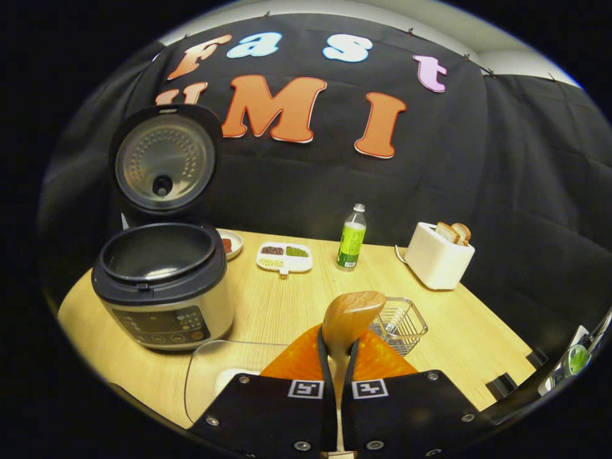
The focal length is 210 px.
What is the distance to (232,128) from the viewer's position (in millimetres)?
622

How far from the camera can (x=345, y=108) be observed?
1.978ft

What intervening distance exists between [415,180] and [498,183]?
42.7cm

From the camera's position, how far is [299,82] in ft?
1.81

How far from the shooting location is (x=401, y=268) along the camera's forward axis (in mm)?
601

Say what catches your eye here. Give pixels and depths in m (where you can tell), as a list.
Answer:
- table (282, 306): 0.386 m
- wire chopstick holder (400, 324)

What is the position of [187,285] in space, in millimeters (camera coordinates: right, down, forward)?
(-140, 71, 201)

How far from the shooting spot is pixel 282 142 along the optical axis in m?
0.66

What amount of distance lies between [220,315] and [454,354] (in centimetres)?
41.4

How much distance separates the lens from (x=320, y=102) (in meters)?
0.59

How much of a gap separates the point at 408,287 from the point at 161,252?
607 millimetres

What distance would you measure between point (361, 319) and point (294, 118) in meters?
0.72

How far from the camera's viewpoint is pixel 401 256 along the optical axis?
0.69m

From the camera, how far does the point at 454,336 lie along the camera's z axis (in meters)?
0.28

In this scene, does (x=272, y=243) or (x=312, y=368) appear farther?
(x=272, y=243)

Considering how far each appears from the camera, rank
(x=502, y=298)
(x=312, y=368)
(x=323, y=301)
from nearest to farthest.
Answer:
(x=312, y=368) → (x=323, y=301) → (x=502, y=298)

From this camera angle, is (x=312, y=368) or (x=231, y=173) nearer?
(x=312, y=368)

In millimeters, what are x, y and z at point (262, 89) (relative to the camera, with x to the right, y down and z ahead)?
(-178, -568, 558)
